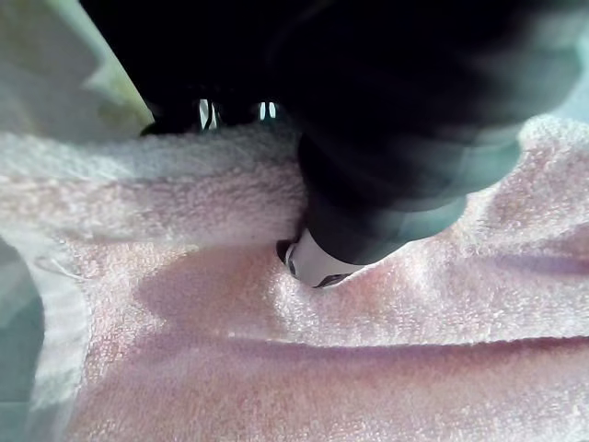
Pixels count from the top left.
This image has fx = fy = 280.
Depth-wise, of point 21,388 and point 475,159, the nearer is point 475,159.
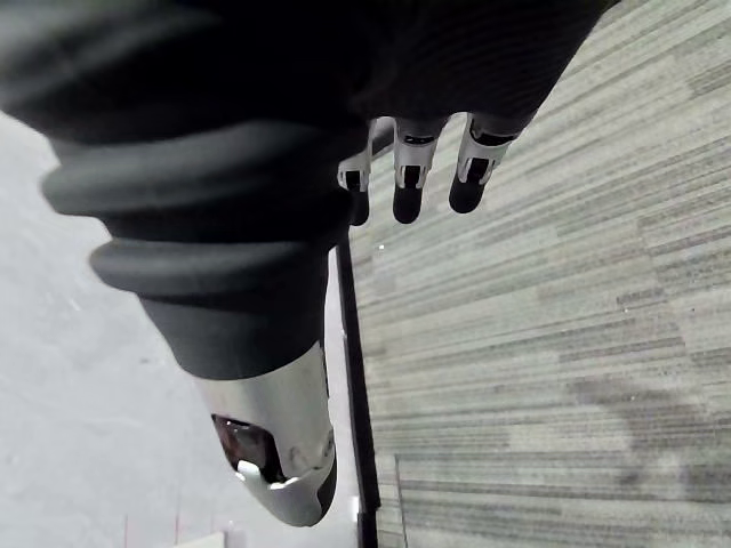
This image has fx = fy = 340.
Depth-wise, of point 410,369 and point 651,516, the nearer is point 651,516.
